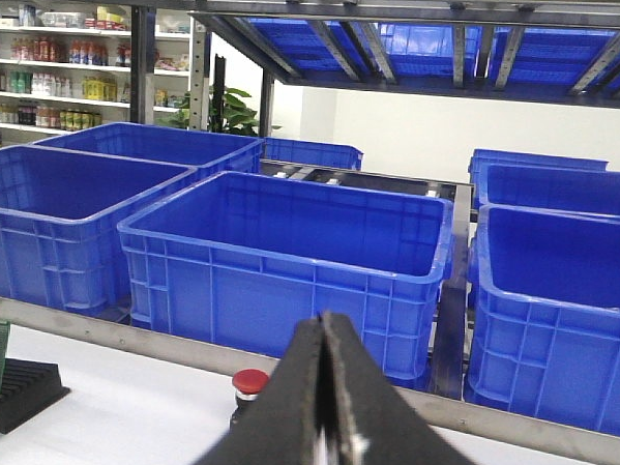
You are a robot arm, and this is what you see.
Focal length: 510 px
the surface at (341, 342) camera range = 3.9 inches
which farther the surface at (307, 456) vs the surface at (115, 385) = the surface at (115, 385)
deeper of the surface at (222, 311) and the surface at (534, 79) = the surface at (534, 79)
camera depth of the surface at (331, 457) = 3.9 inches
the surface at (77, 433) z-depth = 21.6 inches
